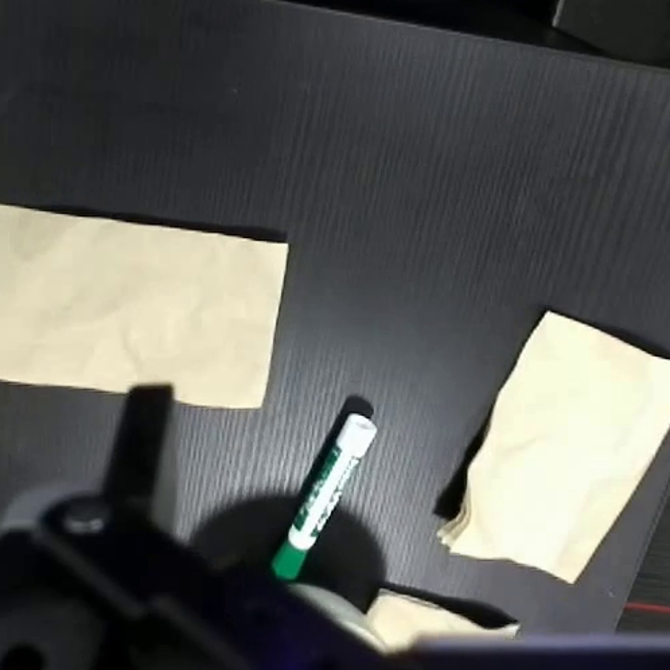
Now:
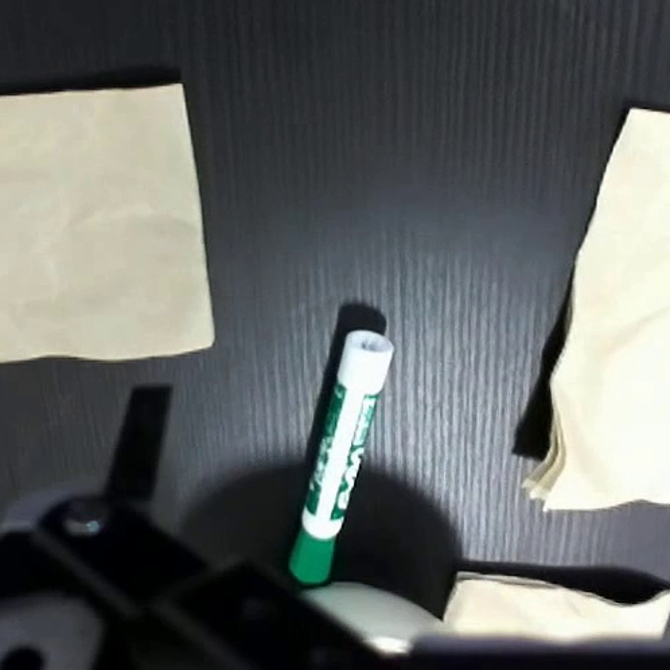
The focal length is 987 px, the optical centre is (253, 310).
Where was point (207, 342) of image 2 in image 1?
[258, 403]
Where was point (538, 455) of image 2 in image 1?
[449, 516]
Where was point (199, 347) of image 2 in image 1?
[252, 406]
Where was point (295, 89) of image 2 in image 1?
[353, 260]
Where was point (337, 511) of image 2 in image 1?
[315, 531]
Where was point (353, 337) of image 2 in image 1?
[352, 417]
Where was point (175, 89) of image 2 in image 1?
[283, 246]
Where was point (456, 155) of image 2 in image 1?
[440, 317]
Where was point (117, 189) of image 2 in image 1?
[229, 297]
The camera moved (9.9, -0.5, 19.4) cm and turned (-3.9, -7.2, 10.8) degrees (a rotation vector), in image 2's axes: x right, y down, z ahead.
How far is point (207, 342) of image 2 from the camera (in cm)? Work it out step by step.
In image 1: (258, 403)
Lens distortion: small
Without the rotation = (258, 403) rotated by (3.9, 7.2, -10.8) degrees = (393, 322)
Disparity in x = 393 - 207 = 186 px
Pixels from centre = 393 - 253 = 140 px
Depth = (focal length * move right - pixels from centre * move ahead) / disparity = (987 * 9.9 - 140 * 19.4) / 186 = (9771.3 - 2716) / 186 = 7055.3 / 186 = 37.9 cm
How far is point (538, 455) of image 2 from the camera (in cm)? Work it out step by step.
In image 1: (449, 516)
Lens distortion: small
Without the rotation = (449, 516) rotated by (3.9, 7.2, -10.8) degrees = (609, 400)
Disparity in x = 609 - 538 = 71 px
Pixels from centre = 609 - 253 = 356 px
Depth = (focal length * move right - pixels from centre * move ahead) / disparity = (987 * 9.9 - 356 * 19.4) / 71 = (9771.3 - 6906.4) / 71 = 2864.9 / 71 = 40.4 cm
